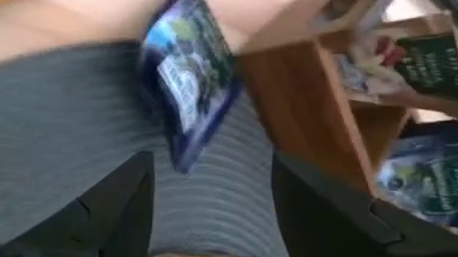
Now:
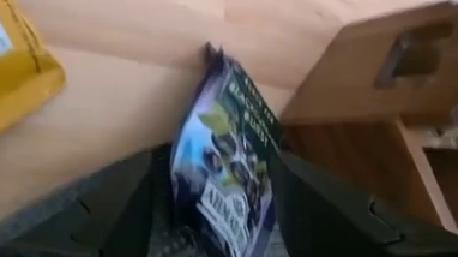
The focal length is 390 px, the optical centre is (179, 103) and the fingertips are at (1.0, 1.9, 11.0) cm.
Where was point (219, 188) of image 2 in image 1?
[176, 65]
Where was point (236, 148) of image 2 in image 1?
[194, 50]
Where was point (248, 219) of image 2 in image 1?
[198, 102]
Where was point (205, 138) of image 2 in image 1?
[170, 36]
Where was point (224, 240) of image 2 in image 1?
[175, 102]
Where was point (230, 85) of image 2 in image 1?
[195, 11]
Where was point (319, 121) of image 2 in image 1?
[263, 50]
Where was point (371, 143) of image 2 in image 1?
[298, 64]
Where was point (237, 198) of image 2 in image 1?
[190, 79]
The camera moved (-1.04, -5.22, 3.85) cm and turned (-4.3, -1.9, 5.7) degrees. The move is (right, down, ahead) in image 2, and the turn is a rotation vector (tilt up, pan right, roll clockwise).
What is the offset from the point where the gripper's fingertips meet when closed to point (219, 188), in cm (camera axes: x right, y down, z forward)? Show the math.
Same point in image 1: (176, 65)
Lens distortion: small
Corrected for the turn = (176, 65) rotated by (4.3, 1.9, -5.7) degrees = (184, 35)
Shift in y = 35 - 188 = -153 px
Pixels from centre = 35 - 103 = -68 px
Depth = (focal length * move down - pixels from centre * move ahead) / shift = (390 * (-5.22) - (-68) * 3.85) / (-153) = (-2035.8 - (-261.8)) / (-153) = -1774 / (-153) = 11.6 cm
Right of the camera = (x - centre x) * depth / focal length = (219 - 179) * 11.6 / 390 = 1.2 cm
Down from the camera = (y - centre y) * depth / focal length = (188 - 103) * 11.6 / 390 = 2.5 cm
Offset = (right, down, depth) - fingertips = (1.2, 2.5, 11.6) - (1.0, 1.9, 11.0) = (0.2, 0.6, 0.6) cm
Is that point where the fingertips would close? yes
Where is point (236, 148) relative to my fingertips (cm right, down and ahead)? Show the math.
Same point in image 1: (194, 50)
Lens distortion: small
Corrected for the turn = (194, 50) rotated by (4.3, 1.9, -5.7) degrees = (200, 18)
Shift in y = 18 - 148 = -130 px
Pixels from centre = 18 - 103 = -85 px
Depth = (focal length * move down - pixels from centre * move ahead) / shift = (390 * (-5.22) - (-85) * 3.85) / (-130) = (-2035.8 - (-327.25)) / (-130) = -1708.55 / (-130) = 13.1 cm
Right of the camera = (x - centre x) * depth / focal length = (236 - 179) * 13.1 / 390 = 1.9 cm
Down from the camera = (y - centre y) * depth / focal length = (148 - 103) * 13.1 / 390 = 1.5 cm
Offset = (right, down, depth) - fingertips = (1.9, 1.5, 13.1) - (1.0, 1.9, 11.0) = (0.9, -0.4, 2.1) cm
Is that point where the fingertips would close? no
